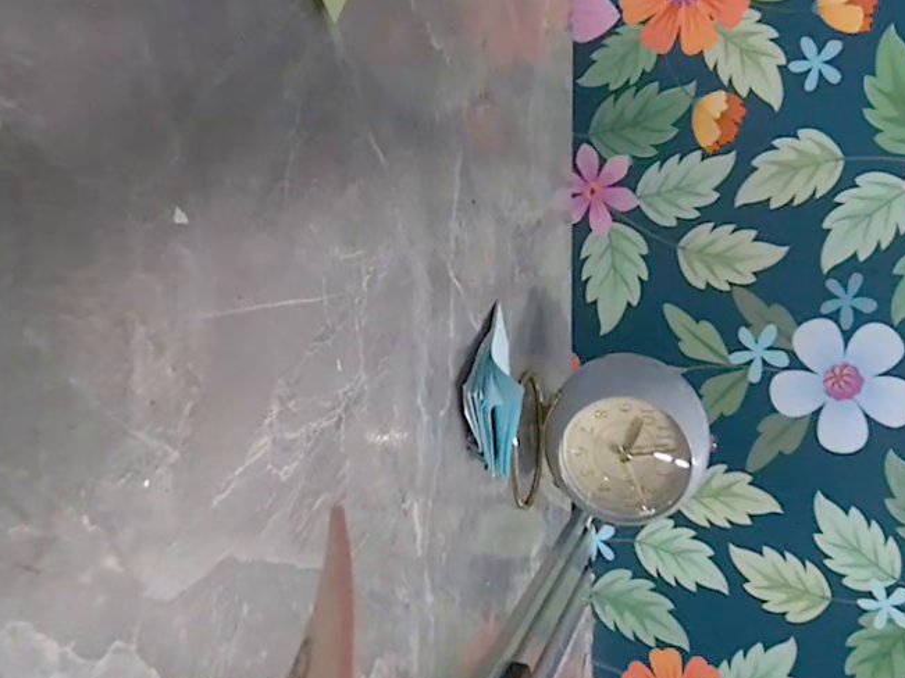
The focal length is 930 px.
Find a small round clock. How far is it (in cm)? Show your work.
Location: (629, 417)
Edges: (569, 379), (688, 498)
Span in pixels = √((688 − 569)² + (498 − 379)²) = 168 px
Actual span ≈ 8.7 cm
Depth = focal length × actual span / span in pixels = 930 × 8.7 / 168 = 48.2 cm
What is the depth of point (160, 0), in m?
0.217
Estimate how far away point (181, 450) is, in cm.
23.0
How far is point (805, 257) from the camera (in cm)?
64.0
